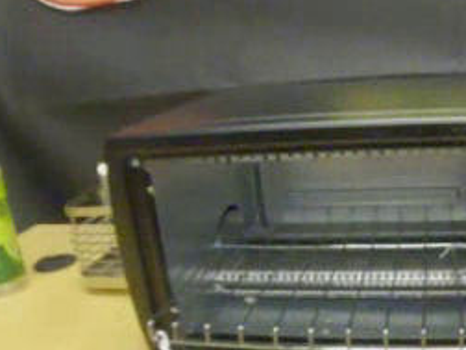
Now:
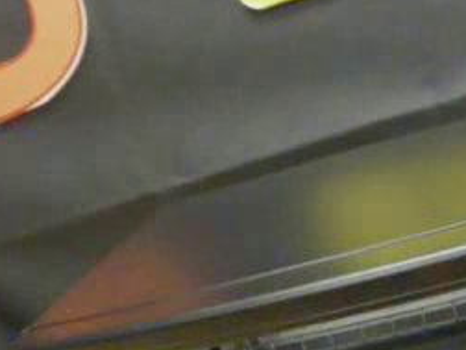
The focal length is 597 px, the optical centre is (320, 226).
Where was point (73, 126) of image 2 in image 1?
[150, 23]
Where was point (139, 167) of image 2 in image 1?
[197, 70]
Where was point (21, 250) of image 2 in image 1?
[71, 121]
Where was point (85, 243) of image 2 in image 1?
[131, 124]
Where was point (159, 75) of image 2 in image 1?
out of view
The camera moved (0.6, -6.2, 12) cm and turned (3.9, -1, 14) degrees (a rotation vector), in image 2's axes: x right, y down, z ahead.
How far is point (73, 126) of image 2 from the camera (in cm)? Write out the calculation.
Match in image 1: (150, 23)
Lens distortion: too large to triangulate
Depth ≈ 60.6 cm
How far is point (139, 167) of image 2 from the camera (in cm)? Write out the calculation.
Match in image 1: (197, 70)
Lens distortion: too large to triangulate
Depth ≈ 61.0 cm
